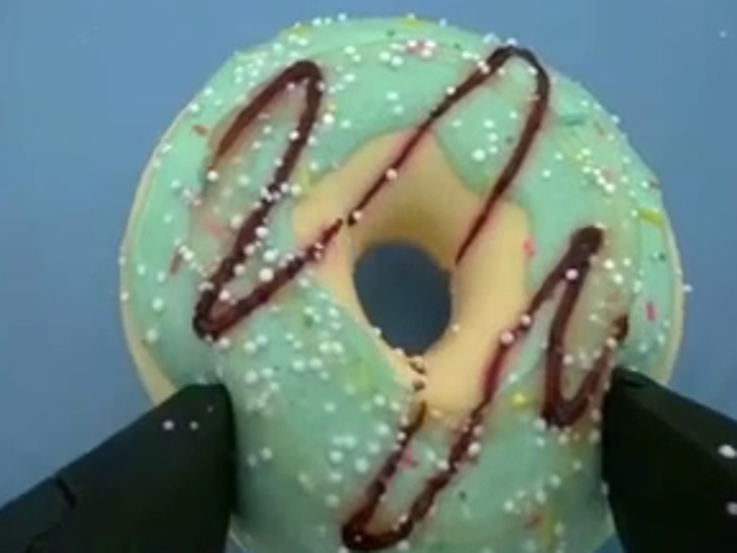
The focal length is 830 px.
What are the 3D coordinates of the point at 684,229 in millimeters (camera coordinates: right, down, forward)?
(53, -8, 142)

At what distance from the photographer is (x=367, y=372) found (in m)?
0.098

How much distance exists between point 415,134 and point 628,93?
0.065 m

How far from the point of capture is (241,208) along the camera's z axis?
0.103m

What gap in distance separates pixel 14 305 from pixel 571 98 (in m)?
0.098

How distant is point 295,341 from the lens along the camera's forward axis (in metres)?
0.098

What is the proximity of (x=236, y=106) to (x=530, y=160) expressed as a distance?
0.039 m

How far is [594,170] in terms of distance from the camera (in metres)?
0.106

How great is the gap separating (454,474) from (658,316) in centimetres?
3.4

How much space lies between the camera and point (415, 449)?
0.315 feet

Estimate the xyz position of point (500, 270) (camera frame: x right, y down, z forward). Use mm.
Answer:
(16, -1, 104)

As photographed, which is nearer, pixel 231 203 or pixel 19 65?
pixel 231 203

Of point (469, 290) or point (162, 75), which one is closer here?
point (469, 290)

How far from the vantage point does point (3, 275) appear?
0.472 feet

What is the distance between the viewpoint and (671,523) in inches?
3.48

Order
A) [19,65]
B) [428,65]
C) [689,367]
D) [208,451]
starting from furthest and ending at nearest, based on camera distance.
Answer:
[19,65] > [689,367] > [428,65] > [208,451]

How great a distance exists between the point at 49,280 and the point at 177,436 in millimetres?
74

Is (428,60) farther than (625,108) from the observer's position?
No

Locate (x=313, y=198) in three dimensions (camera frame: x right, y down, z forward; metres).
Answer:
(-0.007, -0.010, 0.103)

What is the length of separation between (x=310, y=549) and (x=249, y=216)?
4.1 cm

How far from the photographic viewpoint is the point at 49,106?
157mm

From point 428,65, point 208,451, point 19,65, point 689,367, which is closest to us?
point 208,451

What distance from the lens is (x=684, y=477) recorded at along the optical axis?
0.279 feet
